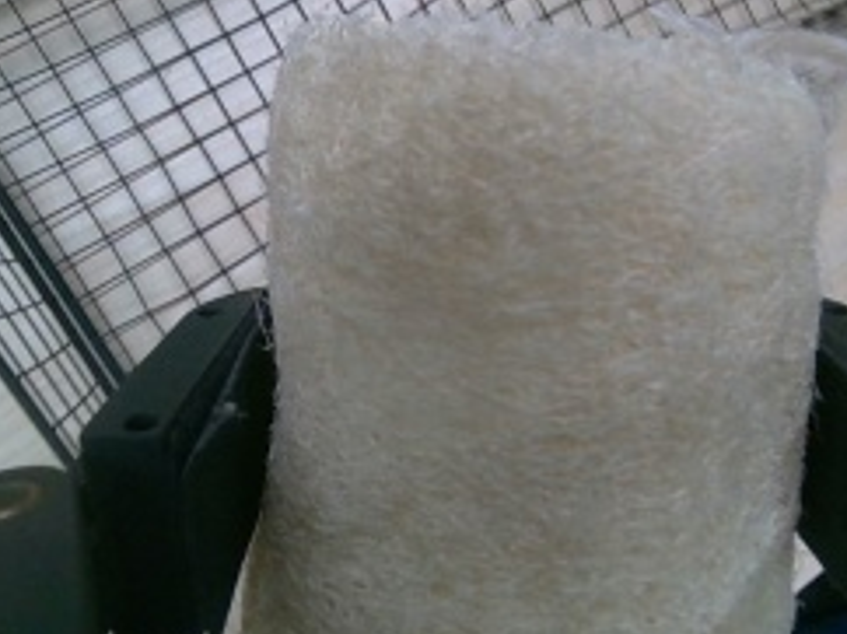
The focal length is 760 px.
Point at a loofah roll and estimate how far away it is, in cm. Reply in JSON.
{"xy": [547, 183], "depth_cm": 6.8}
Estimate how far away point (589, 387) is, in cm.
7.1
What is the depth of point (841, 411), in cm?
7.9
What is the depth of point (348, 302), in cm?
7.4
